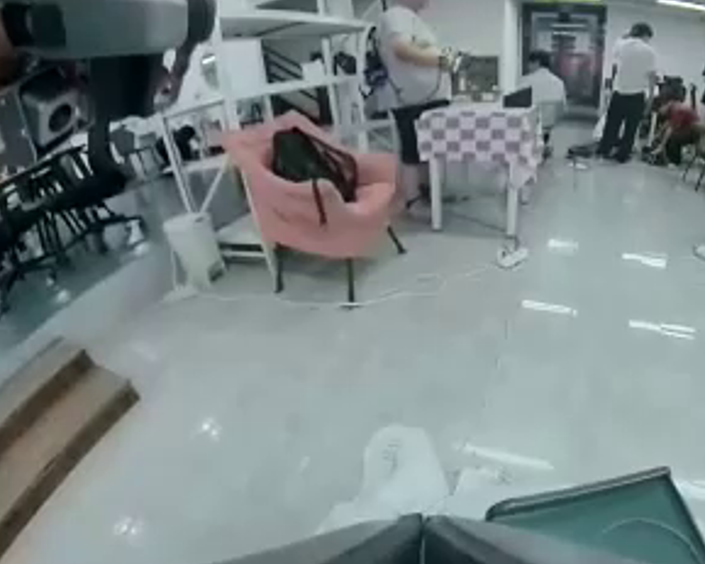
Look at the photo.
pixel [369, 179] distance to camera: 2.1 m
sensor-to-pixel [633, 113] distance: 3.6 m
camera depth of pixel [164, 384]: 1.7 m
